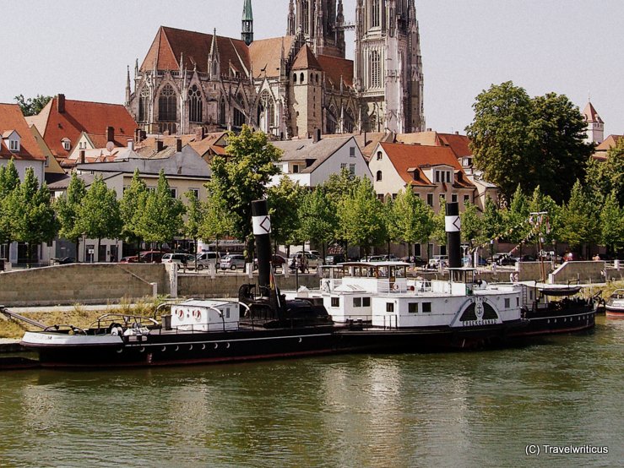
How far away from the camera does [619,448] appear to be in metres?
28.5

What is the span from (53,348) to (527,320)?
845 inches

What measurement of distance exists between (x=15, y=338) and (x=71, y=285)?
8414 millimetres

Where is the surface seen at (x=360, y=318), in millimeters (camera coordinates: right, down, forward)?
(2071, 3589, 44813)

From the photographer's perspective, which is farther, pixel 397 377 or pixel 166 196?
pixel 166 196

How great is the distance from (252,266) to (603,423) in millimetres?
30478

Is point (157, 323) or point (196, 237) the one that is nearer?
point (157, 323)

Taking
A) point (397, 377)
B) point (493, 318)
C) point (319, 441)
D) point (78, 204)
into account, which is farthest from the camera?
point (78, 204)

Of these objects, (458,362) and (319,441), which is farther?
(458,362)

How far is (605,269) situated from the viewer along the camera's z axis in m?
73.0

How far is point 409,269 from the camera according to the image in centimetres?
6519

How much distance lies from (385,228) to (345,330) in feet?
97.4

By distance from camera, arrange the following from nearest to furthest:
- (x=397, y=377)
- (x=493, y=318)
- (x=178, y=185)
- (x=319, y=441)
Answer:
(x=319, y=441) < (x=397, y=377) < (x=493, y=318) < (x=178, y=185)

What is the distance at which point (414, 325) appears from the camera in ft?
145

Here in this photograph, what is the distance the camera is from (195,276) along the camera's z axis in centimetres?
5575

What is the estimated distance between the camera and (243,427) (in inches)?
1203

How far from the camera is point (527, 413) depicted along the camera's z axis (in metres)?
32.6

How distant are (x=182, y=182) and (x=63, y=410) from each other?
4637 centimetres

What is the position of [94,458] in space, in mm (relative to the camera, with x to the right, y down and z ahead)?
(-5628, 5814, 27482)

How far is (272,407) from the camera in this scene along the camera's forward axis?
3287cm

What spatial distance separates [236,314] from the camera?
41843 millimetres

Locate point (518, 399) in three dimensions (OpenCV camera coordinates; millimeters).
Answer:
(6683, 5382, 34378)

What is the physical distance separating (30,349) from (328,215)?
3529 centimetres
